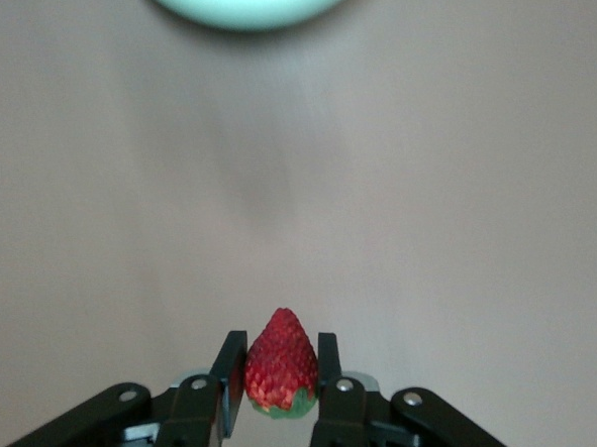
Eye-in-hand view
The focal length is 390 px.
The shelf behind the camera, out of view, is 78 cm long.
What distance separates the surface at x=270, y=433 from the camera, in inches?
Answer: 11.3 inches
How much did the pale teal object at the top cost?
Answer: I can't tell its price from the photo.
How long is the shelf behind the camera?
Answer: 78 cm
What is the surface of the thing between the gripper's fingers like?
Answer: Dotted with tiny seed-like bumps
At what distance from the camera does the berry near x=281, y=364 appear, in inches?
Answer: 5.3 inches
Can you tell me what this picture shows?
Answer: A black gripper is holding a red strawberry over a plain pale surface, with part of a light teal object visible at the top edge.
